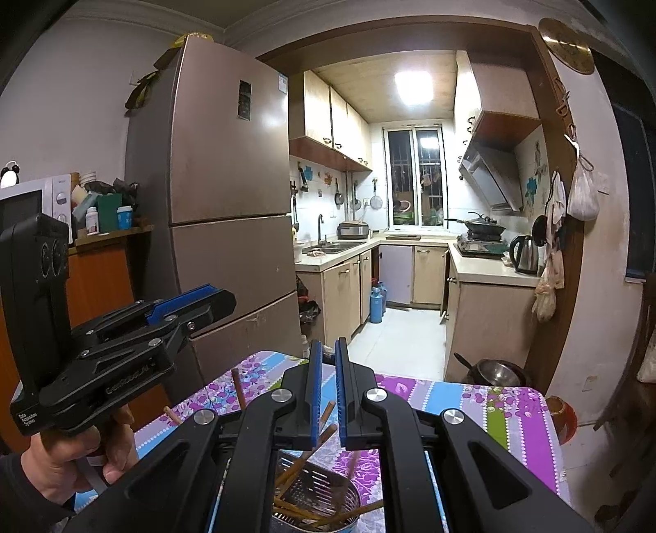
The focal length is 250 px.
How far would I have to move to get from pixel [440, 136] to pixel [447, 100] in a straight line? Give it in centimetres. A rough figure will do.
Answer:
Roughly 75cm.
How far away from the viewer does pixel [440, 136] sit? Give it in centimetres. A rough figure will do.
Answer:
I'd say 264cm.
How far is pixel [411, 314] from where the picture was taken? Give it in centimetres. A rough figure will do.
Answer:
Somewhere near 270cm.
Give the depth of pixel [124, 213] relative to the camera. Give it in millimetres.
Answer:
619mm.
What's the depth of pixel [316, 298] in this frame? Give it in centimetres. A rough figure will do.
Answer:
160cm, roughly.
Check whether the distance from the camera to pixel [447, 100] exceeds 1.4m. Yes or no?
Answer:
Yes
